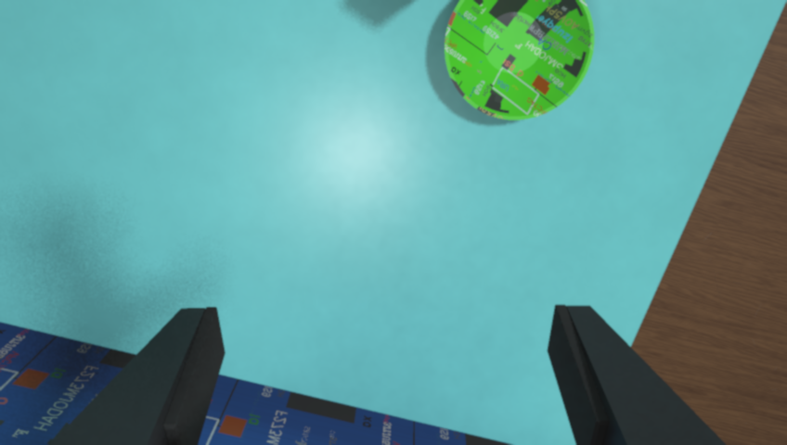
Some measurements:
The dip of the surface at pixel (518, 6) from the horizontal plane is 44°.
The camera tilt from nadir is 20°.
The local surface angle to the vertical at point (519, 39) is 90°.
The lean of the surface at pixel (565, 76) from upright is 44°.
